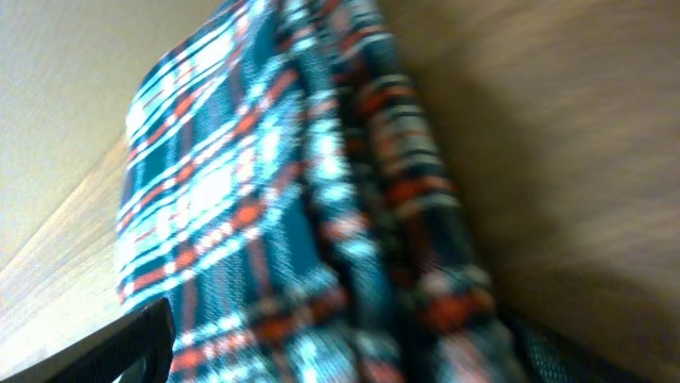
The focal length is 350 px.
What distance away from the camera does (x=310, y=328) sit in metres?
0.090

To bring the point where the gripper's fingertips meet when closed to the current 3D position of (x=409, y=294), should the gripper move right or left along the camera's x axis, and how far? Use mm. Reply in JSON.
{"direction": "right", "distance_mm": 19}

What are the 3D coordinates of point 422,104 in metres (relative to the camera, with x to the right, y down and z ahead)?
(0.035, -0.035, 0.140)

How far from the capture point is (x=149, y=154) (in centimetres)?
16.7

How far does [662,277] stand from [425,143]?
6.8 centimetres

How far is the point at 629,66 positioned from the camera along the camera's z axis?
102mm

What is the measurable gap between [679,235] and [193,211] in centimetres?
14.9

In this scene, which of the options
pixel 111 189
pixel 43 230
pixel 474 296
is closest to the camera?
pixel 474 296

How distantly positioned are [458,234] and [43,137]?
1.363ft

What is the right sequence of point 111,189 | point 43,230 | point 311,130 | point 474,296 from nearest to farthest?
point 474,296 < point 311,130 < point 111,189 < point 43,230

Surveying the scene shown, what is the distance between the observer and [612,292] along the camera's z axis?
8.9 centimetres

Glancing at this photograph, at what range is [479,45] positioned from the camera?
5.27 inches

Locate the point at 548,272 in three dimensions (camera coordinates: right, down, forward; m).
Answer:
(0.061, 0.024, 0.099)

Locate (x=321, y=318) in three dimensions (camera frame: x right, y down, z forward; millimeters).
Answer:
(-4, 33, 89)

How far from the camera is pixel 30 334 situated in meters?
0.344

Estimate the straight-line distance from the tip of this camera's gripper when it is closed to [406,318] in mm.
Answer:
20

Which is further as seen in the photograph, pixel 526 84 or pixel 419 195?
pixel 526 84

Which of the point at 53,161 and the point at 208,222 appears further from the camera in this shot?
the point at 53,161

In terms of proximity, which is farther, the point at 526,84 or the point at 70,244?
the point at 70,244

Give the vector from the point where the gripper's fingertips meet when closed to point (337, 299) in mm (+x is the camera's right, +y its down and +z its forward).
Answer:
(0, -7, -8)

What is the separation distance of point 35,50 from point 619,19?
0.369 meters

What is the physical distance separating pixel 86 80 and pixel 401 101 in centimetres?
31.6

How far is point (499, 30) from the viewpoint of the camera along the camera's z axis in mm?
130

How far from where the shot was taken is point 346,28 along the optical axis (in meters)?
0.127

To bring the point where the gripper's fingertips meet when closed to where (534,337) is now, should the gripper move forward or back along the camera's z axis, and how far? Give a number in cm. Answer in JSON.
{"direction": "back", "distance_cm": 2.2}

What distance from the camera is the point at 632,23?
104 millimetres

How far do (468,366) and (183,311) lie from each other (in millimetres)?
95
